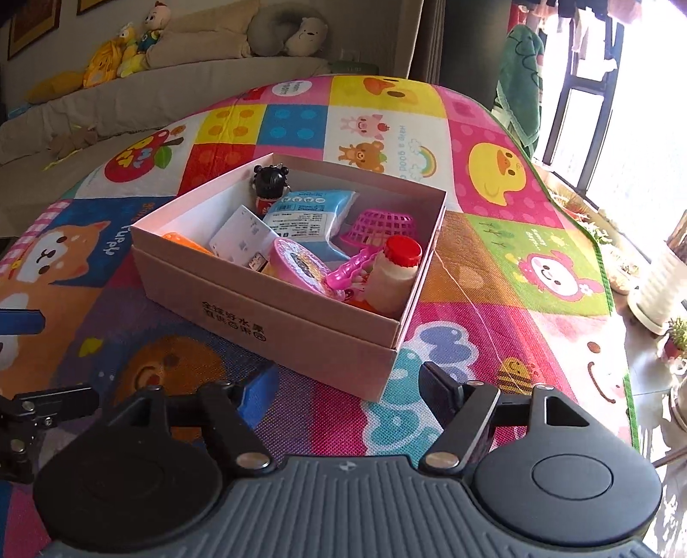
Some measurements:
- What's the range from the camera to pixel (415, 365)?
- 21.2 centimetres.
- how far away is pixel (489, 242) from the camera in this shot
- 37.2 centimetres.
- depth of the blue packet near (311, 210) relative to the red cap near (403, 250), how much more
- 9.4 centimetres.
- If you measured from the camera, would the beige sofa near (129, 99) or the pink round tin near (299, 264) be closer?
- The pink round tin.
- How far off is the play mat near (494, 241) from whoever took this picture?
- 37.8 centimetres.
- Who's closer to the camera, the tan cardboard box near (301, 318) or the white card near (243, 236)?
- The tan cardboard box.
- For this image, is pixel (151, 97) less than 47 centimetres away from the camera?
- No.
